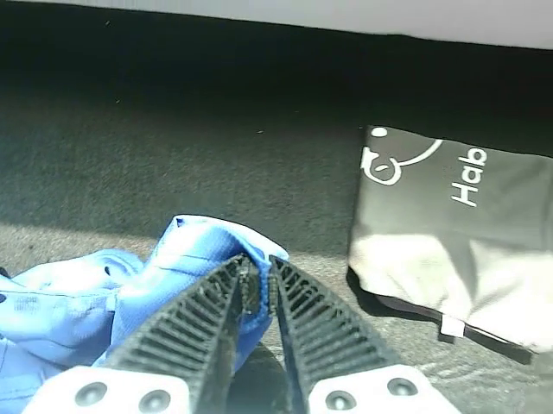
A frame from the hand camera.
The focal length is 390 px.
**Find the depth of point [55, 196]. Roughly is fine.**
331 mm

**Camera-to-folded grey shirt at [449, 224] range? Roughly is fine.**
301 mm

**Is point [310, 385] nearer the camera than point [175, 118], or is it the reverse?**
point [310, 385]

